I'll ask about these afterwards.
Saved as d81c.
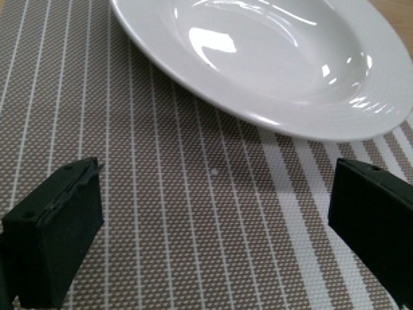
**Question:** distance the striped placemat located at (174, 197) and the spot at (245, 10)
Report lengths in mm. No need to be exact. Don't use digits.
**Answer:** one hundred eighty-five millimetres

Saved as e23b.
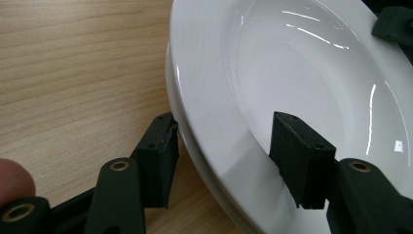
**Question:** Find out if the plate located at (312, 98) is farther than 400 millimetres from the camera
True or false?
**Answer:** false

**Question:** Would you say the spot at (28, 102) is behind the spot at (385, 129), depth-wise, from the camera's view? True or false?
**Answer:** false

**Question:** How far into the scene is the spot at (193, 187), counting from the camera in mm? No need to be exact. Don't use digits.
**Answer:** one hundred twenty-one millimetres

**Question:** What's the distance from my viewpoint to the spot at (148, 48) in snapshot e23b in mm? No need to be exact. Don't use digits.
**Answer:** one hundred fifty-five millimetres

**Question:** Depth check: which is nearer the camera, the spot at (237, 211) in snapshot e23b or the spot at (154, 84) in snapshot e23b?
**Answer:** the spot at (237, 211) in snapshot e23b

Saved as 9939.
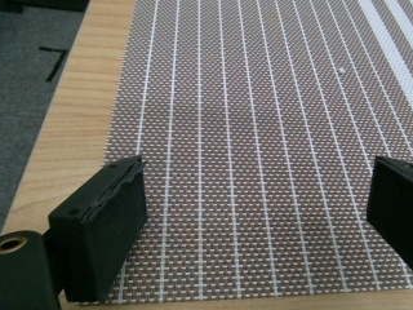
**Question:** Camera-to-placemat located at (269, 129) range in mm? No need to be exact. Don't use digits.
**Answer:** one hundred twenty-nine millimetres

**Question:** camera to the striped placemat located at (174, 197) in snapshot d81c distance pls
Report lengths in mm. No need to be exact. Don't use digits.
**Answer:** one hundred forty millimetres

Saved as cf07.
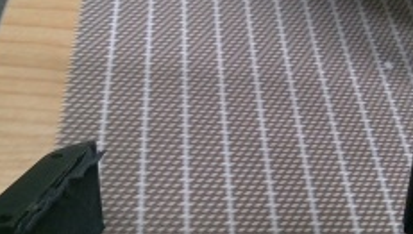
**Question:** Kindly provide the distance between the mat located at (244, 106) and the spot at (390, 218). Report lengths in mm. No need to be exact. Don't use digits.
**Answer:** fifty-nine millimetres

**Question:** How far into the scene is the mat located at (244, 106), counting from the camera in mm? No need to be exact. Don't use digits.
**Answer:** one hundred thirty-four millimetres

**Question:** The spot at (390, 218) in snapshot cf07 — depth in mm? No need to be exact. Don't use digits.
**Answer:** one hundred seventeen millimetres

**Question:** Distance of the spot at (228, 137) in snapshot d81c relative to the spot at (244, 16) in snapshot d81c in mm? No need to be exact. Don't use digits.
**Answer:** one hundred twenty-seven millimetres

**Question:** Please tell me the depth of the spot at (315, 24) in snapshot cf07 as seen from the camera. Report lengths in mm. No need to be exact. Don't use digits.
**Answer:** one hundred sixty-one millimetres

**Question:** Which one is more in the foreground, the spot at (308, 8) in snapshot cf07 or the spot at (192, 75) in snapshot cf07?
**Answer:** the spot at (192, 75) in snapshot cf07

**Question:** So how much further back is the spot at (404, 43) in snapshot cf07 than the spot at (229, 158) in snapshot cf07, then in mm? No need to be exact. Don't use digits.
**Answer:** thirty-nine millimetres

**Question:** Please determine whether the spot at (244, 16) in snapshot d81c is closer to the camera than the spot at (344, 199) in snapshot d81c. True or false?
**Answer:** false

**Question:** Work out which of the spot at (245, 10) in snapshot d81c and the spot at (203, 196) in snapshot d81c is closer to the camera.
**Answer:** the spot at (203, 196) in snapshot d81c

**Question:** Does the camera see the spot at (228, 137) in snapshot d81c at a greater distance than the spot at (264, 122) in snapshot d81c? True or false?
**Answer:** true

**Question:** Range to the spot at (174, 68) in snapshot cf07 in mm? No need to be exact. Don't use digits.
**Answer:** one hundred thirty-nine millimetres

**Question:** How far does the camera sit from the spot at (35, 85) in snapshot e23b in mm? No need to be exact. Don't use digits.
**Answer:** one hundred eleven millimetres

